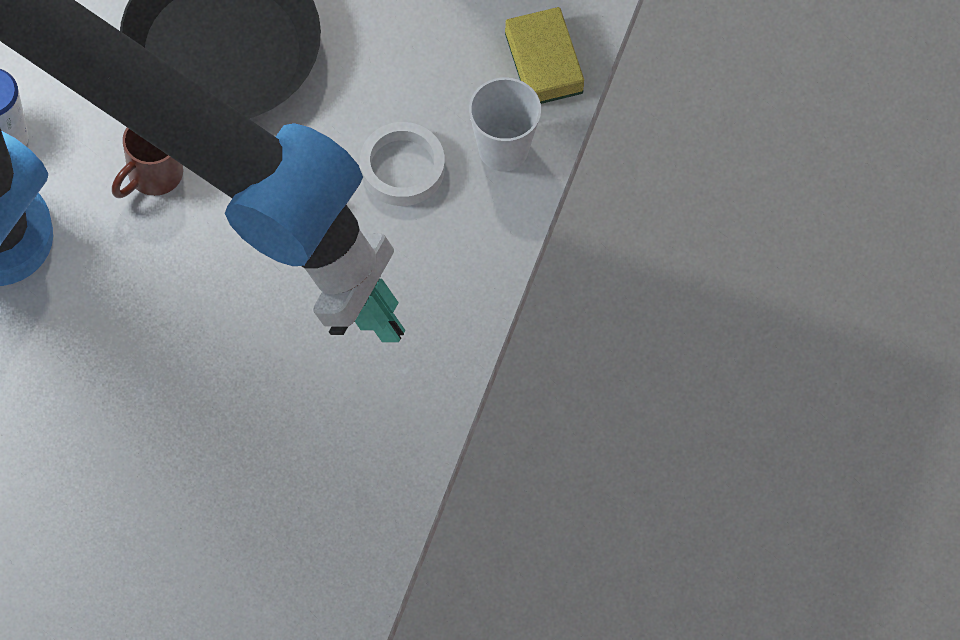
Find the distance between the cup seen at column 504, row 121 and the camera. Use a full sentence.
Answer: The camera is separated from the cup seen at column 504, row 121 by 426 cm.
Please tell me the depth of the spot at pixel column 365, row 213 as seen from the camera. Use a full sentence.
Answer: In camera coordinates, the spot at pixel column 365, row 213 has a depth of 423 cm.
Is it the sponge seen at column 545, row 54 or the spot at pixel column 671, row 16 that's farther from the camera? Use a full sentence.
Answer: Given the sponge seen at column 545, row 54 and the spot at pixel column 671, row 16, the farther one from the lens is the spot at pixel column 671, row 16.
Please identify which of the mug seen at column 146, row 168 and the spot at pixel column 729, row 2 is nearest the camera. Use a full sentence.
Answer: Looking at the mug seen at column 146, row 168 and the spot at pixel column 729, row 2, what sits nearer the lens is the mug seen at column 146, row 168.
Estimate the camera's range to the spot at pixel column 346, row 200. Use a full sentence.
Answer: The spot at pixel column 346, row 200 is at a depth of 366 cm.
